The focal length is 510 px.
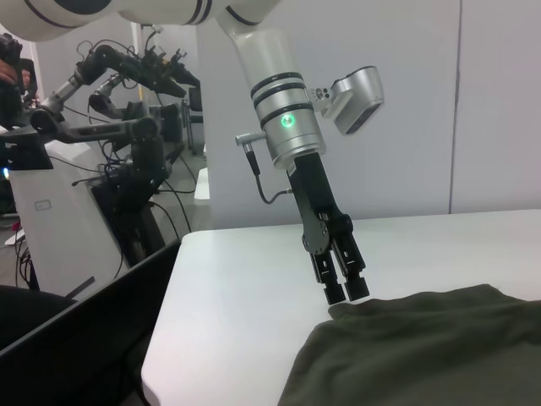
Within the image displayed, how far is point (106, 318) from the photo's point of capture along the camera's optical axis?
0.654 metres

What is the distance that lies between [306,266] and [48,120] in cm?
114.5

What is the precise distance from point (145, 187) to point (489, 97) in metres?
1.270

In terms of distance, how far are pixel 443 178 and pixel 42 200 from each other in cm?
146.6

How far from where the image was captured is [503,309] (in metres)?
0.482

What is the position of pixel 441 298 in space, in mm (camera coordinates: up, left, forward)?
(-97, -173, 536)

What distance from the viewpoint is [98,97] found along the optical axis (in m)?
1.913

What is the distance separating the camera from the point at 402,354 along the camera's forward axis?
17.13 inches

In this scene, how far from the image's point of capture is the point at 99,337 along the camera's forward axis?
0.648 metres

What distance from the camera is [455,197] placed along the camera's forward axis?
2.825 ft

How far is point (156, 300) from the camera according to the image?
2.488 ft

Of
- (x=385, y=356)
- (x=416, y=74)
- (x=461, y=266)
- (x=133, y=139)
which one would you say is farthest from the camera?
(x=133, y=139)

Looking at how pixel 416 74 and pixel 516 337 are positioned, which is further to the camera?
pixel 416 74

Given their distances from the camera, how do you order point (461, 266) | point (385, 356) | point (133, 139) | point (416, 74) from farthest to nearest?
point (133, 139) > point (416, 74) > point (461, 266) > point (385, 356)

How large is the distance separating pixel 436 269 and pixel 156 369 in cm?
35.6

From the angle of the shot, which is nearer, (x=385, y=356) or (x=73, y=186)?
(x=385, y=356)

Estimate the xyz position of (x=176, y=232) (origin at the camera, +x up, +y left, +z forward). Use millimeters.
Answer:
(-110, 402, 2074)

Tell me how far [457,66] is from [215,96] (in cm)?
37.9

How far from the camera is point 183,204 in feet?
6.845

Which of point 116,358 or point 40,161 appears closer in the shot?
point 116,358

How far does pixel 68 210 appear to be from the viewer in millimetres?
1833

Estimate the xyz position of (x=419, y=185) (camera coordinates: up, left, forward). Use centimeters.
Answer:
(3.2, -24.0, 85.4)

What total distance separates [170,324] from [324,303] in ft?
0.547
